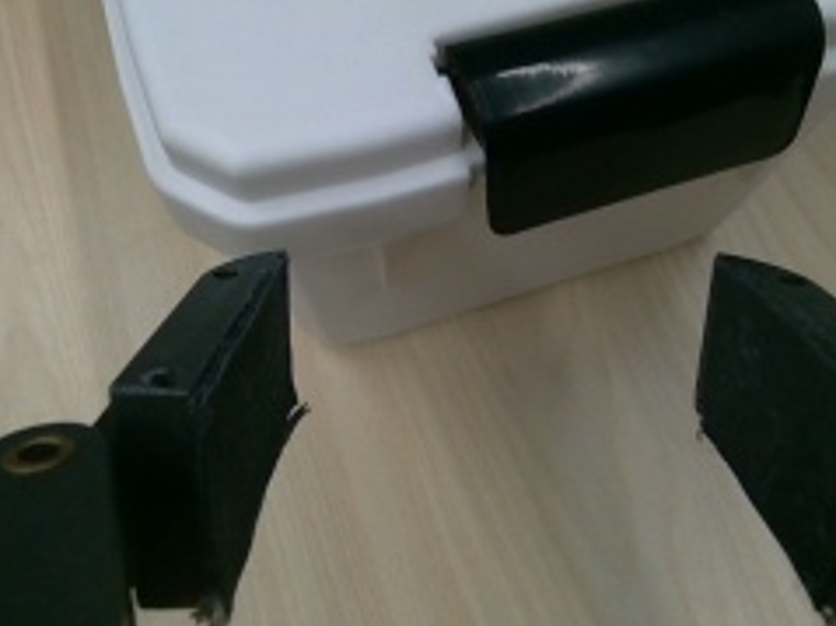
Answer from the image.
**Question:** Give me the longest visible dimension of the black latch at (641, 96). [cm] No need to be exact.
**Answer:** About 7 centimeters.

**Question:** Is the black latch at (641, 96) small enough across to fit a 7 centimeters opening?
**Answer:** Yes.

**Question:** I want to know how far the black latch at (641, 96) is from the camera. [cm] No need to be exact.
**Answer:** About 14 centimeters.

